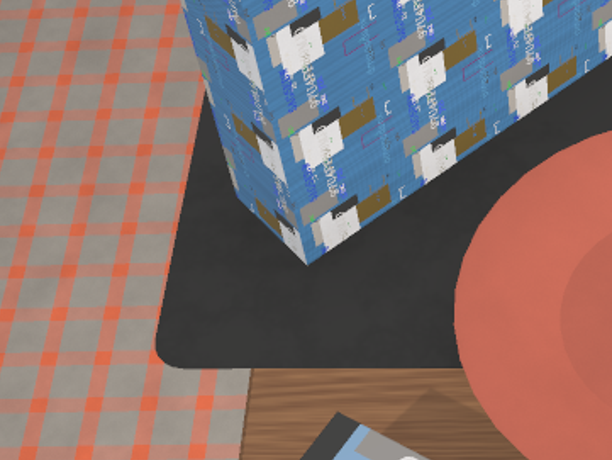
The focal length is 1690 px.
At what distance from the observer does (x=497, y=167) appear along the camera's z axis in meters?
0.748

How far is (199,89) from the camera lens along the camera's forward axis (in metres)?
1.858

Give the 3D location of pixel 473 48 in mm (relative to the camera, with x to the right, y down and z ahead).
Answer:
(70, -76, 710)

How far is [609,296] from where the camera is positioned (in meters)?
0.690

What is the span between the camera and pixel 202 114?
795 mm

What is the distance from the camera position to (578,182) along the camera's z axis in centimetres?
72.0

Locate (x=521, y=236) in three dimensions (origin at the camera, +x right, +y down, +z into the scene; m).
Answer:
(0.090, 0.003, 0.707)

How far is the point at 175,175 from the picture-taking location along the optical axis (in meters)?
1.784

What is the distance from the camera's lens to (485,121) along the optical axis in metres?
0.747

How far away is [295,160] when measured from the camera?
68.2 centimetres

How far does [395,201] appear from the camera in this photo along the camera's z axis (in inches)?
29.17
